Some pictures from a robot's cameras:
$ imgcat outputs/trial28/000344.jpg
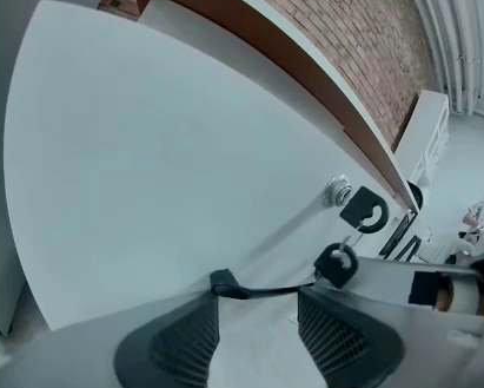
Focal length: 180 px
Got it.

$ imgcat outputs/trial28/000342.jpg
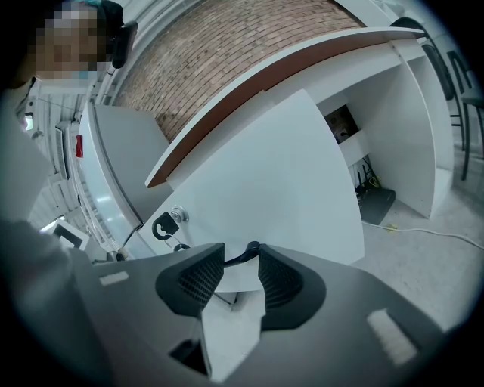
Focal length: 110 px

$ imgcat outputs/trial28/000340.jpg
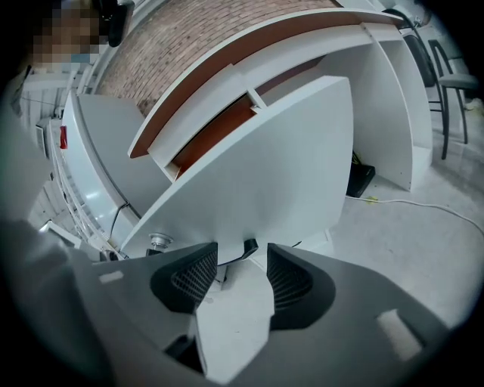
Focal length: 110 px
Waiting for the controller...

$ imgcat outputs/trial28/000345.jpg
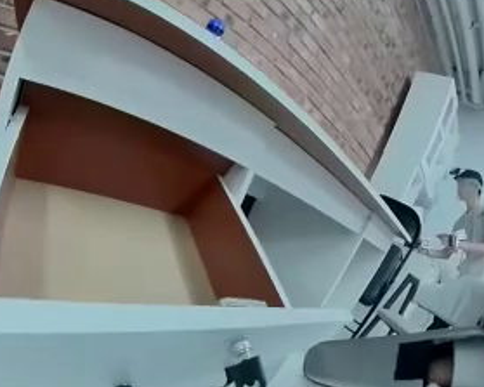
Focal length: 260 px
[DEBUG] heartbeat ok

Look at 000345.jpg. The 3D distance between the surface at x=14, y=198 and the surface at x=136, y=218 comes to 16.4 cm.
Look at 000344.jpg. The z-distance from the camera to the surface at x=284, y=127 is 22.3 cm.
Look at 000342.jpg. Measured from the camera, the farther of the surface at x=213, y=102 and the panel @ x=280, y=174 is the surface at x=213, y=102.
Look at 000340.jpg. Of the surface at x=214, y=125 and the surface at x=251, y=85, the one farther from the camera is the surface at x=214, y=125.
